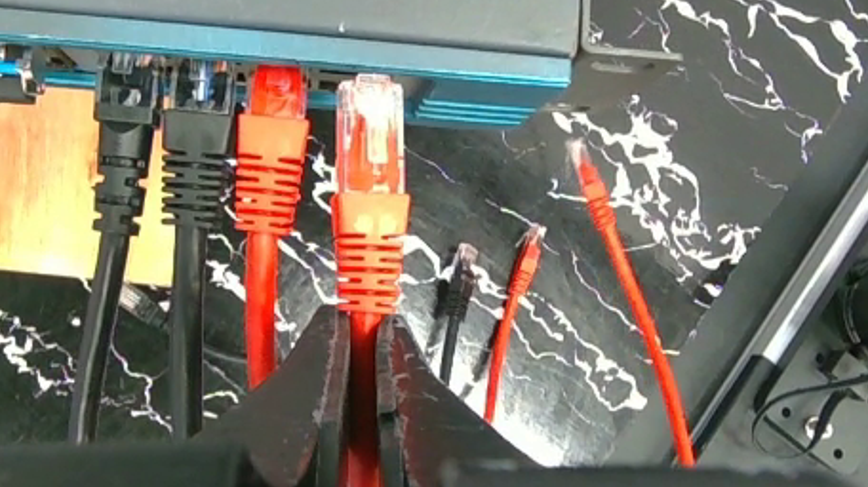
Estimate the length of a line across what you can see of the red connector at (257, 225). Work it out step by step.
Real size ~ 1.1 cm
Edge pixels: (236, 225), (291, 227)
Size in pixels = sqrt((291 - 236)**2 + (227 - 225)**2) = 55 px
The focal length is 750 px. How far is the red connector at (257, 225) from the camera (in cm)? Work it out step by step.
Depth = focal length * real size / size in pixels = 750 * 1.1 / 55 = 15.0 cm
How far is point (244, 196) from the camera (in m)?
0.14
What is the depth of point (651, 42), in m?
0.47
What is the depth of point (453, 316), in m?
0.43
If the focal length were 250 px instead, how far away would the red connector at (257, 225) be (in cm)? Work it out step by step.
Depth = focal length * real size / size in pixels = 250 * 1.1 / 55 = 5.0 cm
